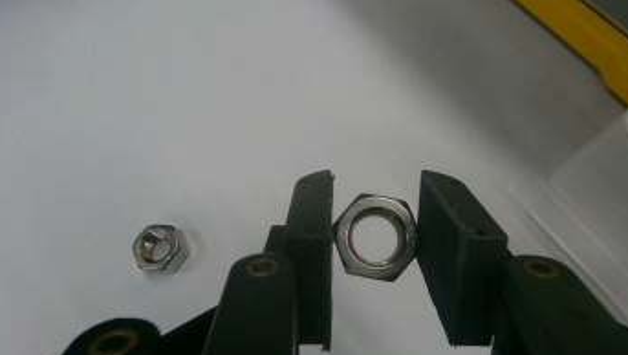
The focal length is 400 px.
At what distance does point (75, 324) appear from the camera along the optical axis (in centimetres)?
18.6

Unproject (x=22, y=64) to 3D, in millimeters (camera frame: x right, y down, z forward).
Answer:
(-167, -65, 241)

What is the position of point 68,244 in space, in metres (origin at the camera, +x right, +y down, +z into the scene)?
(-0.119, 0.033, 0.201)

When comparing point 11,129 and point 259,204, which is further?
point 11,129

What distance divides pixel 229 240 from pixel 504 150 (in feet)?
0.475

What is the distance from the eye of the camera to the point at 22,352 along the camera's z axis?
18.4 centimetres

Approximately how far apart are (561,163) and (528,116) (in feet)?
0.098

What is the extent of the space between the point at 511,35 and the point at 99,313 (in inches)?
10.19

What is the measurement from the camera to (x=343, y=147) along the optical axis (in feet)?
0.678

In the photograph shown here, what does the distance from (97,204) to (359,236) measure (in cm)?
13.3

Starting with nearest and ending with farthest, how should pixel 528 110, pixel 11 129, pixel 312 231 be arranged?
pixel 312 231
pixel 528 110
pixel 11 129

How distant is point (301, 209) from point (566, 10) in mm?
196

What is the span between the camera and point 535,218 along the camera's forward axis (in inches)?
7.24

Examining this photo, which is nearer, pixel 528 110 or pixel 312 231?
pixel 312 231

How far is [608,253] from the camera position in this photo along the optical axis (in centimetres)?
17.5

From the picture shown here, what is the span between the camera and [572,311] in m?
0.057

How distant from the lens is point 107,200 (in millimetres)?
207

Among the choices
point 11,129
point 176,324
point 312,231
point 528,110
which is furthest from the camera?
point 11,129

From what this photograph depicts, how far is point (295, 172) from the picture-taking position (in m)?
0.204

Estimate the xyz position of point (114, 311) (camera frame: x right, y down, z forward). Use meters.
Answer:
(-0.091, 0.062, 0.187)

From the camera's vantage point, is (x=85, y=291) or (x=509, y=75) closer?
(x=85, y=291)

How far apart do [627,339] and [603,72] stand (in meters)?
0.194

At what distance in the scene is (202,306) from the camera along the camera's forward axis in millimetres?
184
